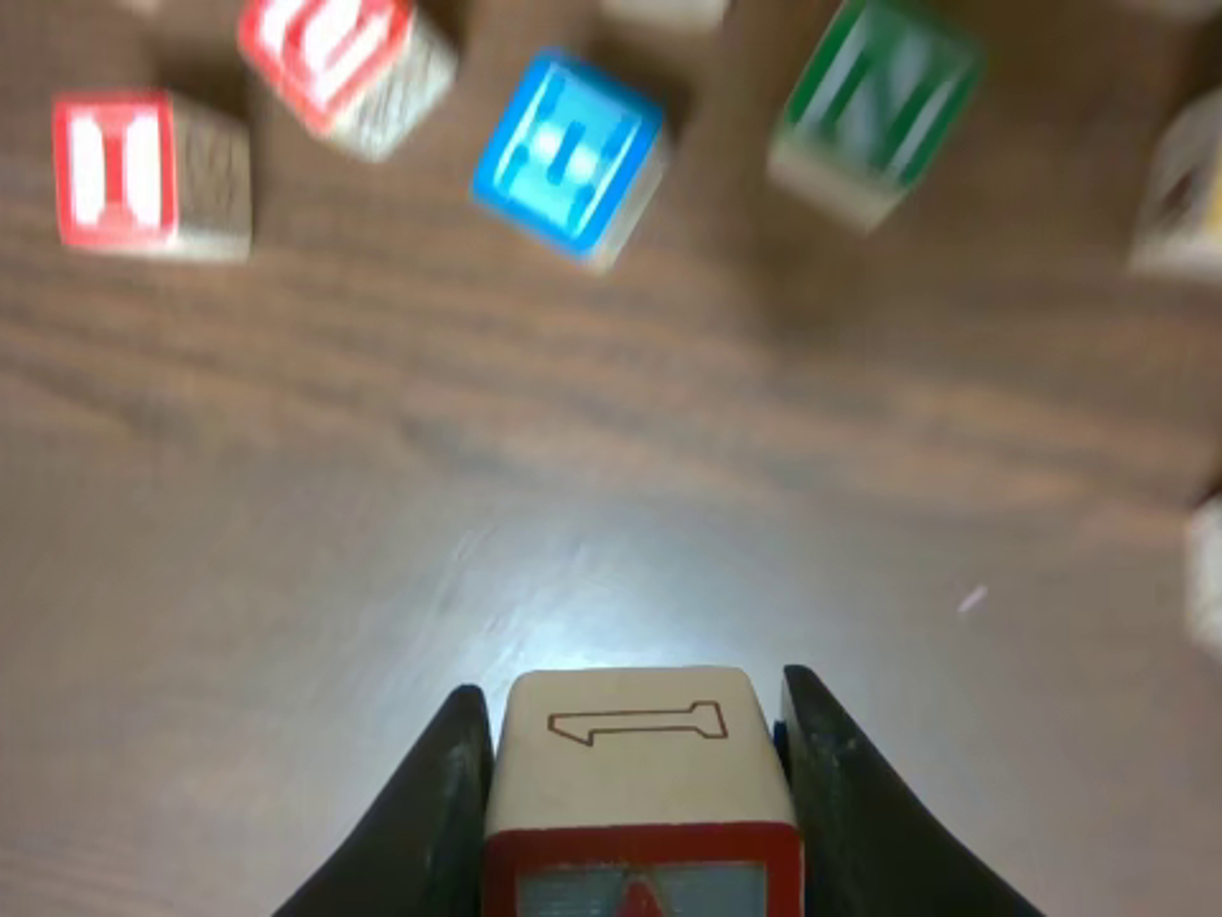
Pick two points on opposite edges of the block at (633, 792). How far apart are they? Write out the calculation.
Real size ≈ 2.5 cm
Endpoints: (492, 792), (787, 792)
Size in the image = 787 - 492 = 295 px
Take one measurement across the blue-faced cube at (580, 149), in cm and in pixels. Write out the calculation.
Real size ≈ 3.4 cm
Endpoints: (534, 232), (617, 85)
Size in the image = sqrt((617 - 534)^2 + (232 - 85)^2) = 169 px
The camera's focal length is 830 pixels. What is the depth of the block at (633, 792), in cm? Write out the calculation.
Depth = focal length * real size / size in the image = 830 * 2.5 / 295 = 7.0 cm
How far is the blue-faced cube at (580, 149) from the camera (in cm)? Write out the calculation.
Depth = focal length * real size / size in the image = 830 * 3.4 / 169 = 16.7 cm
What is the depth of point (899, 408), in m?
0.195
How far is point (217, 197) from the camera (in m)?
0.200
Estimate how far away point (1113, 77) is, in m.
0.179
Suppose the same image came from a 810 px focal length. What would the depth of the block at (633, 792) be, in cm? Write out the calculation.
Depth = focal length * real size / size in the image = 810 * 2.5 / 295 = 6.9 cm
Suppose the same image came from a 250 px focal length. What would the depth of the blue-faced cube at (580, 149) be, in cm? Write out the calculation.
Depth = focal length * real size / size in the image = 250 * 3.4 / 169 = 5.0 cm
